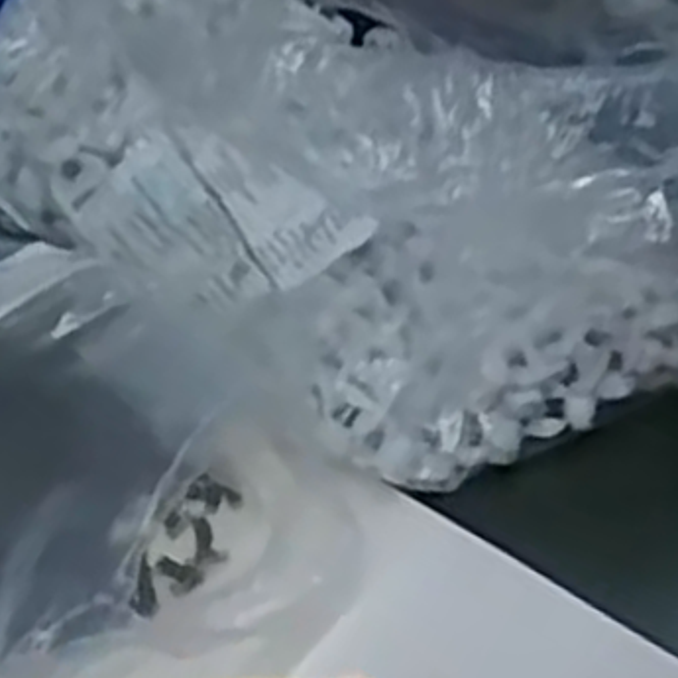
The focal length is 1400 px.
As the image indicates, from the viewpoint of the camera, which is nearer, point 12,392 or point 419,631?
point 12,392

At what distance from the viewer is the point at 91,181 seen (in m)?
0.50

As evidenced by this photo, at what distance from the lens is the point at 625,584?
464 mm

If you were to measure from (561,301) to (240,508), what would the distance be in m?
0.13

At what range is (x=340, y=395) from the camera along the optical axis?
1.544ft

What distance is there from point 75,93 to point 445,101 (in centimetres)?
16.1

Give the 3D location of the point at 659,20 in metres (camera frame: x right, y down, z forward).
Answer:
(0.123, -0.122, 0.544)

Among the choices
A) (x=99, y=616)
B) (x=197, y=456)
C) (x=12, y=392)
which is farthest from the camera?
(x=197, y=456)

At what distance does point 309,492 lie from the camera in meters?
0.47

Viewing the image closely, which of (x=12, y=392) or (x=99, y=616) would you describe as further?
(x=12, y=392)

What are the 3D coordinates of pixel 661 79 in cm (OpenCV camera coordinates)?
(9.6, -7.7, 42.1)

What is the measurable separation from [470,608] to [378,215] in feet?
0.45

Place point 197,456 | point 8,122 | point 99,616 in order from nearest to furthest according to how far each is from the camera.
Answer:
point 99,616 → point 197,456 → point 8,122

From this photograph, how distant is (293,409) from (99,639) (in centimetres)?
12.8

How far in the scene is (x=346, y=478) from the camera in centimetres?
47.3

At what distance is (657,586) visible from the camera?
18.43 inches

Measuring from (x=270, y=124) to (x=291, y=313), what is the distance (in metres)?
0.07

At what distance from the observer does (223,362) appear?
1.532 feet

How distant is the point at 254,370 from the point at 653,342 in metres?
0.15

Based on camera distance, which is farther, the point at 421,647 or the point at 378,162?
the point at 421,647

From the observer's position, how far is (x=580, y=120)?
41.7 centimetres

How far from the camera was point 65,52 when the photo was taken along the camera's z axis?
0.53 meters

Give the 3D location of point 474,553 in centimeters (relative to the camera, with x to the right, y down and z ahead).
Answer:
(4.6, 7.2, 47.1)
